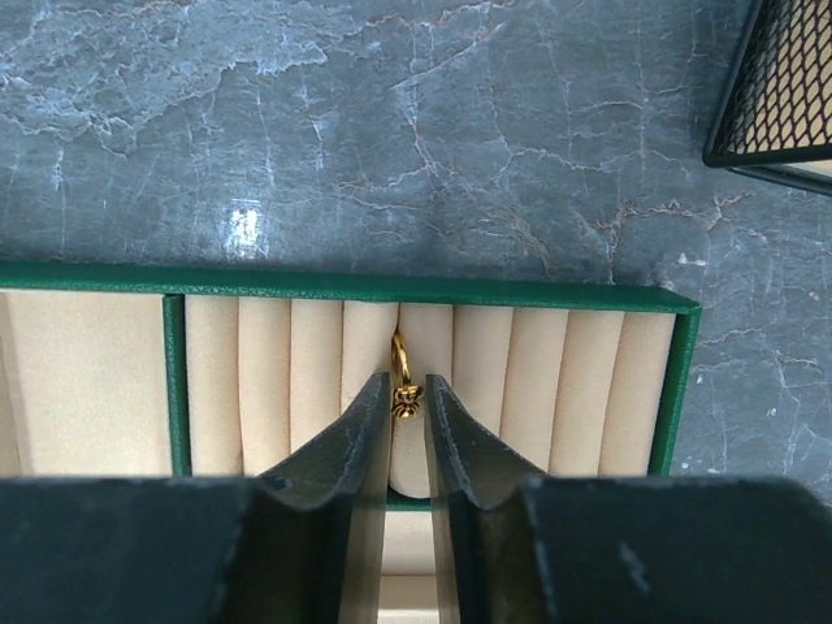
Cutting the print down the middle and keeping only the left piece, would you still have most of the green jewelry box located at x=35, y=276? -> Yes.
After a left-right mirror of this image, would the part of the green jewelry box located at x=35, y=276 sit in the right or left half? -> Right.
